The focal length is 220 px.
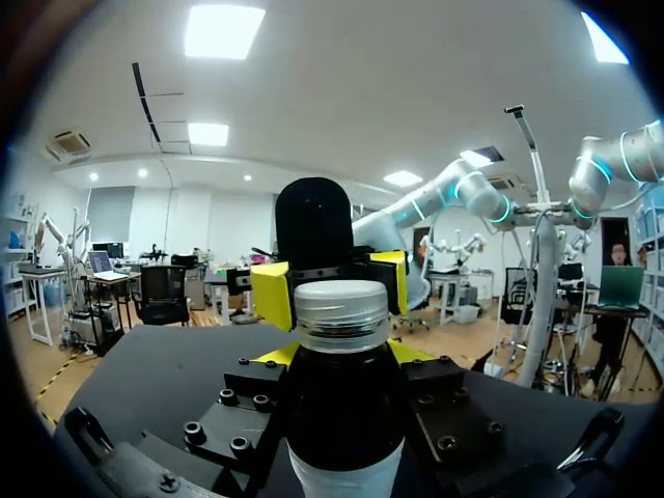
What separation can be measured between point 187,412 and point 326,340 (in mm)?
290

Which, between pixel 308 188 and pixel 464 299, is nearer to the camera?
pixel 308 188

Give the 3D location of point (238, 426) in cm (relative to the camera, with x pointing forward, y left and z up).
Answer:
(4.5, 3.0, -5.0)

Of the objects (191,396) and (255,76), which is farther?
(255,76)

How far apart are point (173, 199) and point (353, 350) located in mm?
4103

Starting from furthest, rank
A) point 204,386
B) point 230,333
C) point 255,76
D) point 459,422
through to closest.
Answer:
point 255,76 → point 230,333 → point 204,386 → point 459,422

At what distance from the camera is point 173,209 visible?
2876 mm

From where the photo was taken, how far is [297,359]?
87 mm

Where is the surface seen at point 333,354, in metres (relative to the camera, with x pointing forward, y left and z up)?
(0.085, 0.002, -0.040)

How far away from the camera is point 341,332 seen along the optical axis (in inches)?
3.34

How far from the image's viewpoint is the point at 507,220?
689mm

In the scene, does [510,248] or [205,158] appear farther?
[510,248]

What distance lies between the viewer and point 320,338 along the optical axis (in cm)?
8.7

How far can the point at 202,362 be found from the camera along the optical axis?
13.62 inches

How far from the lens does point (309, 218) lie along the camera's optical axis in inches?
8.11

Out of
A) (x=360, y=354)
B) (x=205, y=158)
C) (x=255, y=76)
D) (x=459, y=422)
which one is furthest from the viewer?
(x=205, y=158)

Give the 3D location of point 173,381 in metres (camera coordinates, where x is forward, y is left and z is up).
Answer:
(0.248, 0.282, -0.212)

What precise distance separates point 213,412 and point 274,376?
2.7 centimetres

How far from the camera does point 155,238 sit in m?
2.656

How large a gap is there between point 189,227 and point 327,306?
12.714ft

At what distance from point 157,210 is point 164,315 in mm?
2775

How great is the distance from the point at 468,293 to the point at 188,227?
17.761 ft

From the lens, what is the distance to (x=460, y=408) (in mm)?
51
